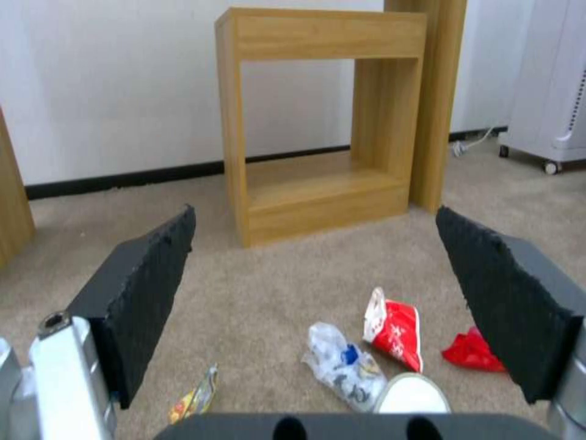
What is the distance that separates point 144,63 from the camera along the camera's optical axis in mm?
1234

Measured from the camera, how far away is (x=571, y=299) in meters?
0.072

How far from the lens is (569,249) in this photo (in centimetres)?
85.2

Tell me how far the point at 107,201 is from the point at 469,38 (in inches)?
77.83

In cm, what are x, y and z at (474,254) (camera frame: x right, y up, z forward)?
(6.1, -0.9, 9.9)

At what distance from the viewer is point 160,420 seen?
471 mm

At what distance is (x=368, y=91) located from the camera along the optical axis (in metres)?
1.161

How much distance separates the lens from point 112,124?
1.253 meters

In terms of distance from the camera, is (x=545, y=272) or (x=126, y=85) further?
(x=126, y=85)

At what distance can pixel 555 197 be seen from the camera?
1.138 metres

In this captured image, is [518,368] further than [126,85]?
No

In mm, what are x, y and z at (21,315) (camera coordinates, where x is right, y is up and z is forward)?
(-610, -160, 657)

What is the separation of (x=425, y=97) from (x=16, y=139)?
5.073ft

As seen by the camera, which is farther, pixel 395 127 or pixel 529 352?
pixel 395 127

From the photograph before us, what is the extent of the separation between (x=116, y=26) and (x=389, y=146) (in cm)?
112.0

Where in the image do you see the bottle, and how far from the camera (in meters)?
[345,366], 0.490 meters

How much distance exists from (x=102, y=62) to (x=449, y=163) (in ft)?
5.345

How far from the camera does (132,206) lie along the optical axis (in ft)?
3.693
